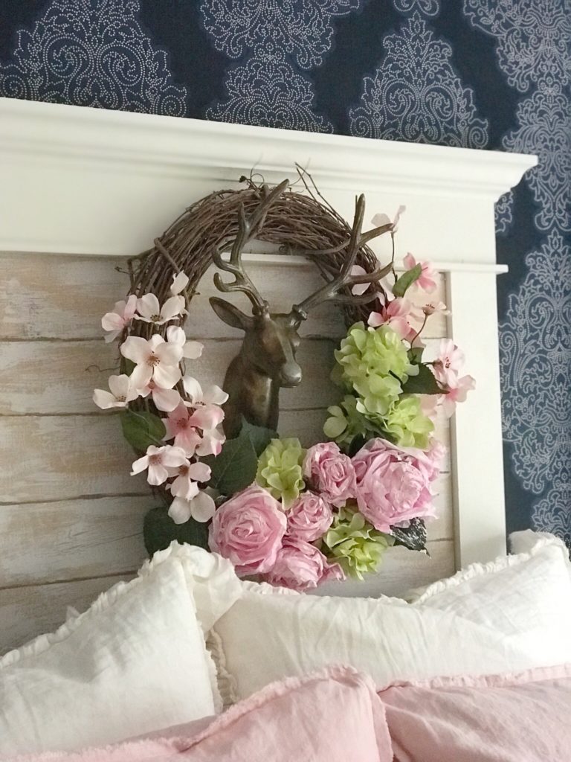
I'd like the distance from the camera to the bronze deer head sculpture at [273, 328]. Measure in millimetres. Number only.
1432
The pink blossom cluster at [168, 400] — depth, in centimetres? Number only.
137.4
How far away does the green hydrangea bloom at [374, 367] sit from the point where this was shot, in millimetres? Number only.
1478
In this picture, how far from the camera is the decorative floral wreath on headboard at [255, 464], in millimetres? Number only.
1409
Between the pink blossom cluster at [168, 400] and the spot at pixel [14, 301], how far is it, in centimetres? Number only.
24.4
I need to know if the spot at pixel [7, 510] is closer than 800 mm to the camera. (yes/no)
No.
